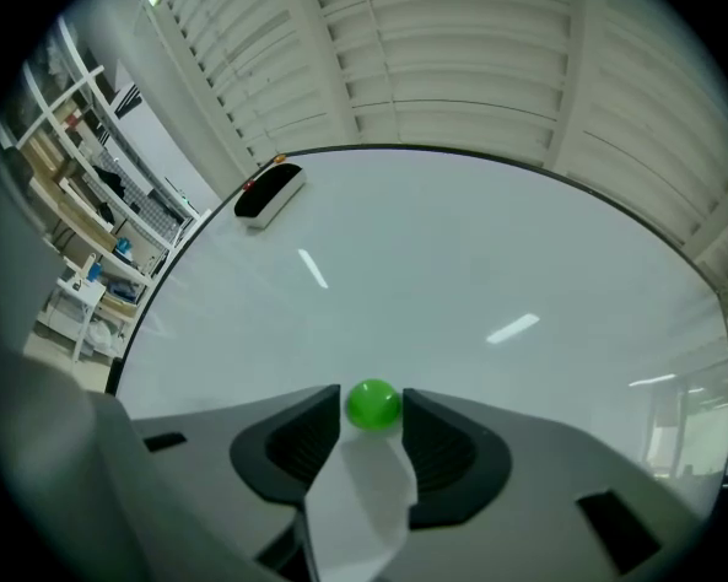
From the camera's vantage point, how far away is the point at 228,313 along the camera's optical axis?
6.76 inches

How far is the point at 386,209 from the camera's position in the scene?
7.76 inches

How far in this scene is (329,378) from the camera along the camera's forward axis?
12.3 centimetres

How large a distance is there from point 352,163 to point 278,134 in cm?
216.4

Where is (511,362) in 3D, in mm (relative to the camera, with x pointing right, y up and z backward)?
(100, -49, -101)

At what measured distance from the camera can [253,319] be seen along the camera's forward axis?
0.161 meters

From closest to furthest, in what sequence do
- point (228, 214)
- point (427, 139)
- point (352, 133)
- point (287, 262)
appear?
point (287, 262)
point (228, 214)
point (427, 139)
point (352, 133)

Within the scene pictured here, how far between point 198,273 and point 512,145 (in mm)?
1780

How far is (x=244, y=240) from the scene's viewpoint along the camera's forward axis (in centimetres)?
23.0

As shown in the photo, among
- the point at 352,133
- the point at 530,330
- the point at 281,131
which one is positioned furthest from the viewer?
the point at 281,131

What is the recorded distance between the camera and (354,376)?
0.120 m

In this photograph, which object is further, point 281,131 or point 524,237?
point 281,131

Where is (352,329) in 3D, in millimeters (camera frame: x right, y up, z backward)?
(-8, -29, -137)

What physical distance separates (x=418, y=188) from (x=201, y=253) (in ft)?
1.125

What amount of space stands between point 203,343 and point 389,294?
0.662 ft

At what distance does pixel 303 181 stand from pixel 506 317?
309mm

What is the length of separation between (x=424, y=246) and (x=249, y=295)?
18.0 cm

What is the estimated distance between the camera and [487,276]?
5.31 inches

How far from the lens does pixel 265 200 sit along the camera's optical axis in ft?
0.724

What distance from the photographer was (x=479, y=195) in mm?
184

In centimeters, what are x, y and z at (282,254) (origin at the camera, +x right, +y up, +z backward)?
(-8.9, 4.0, -19.5)

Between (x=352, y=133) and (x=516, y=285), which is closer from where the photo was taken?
(x=516, y=285)
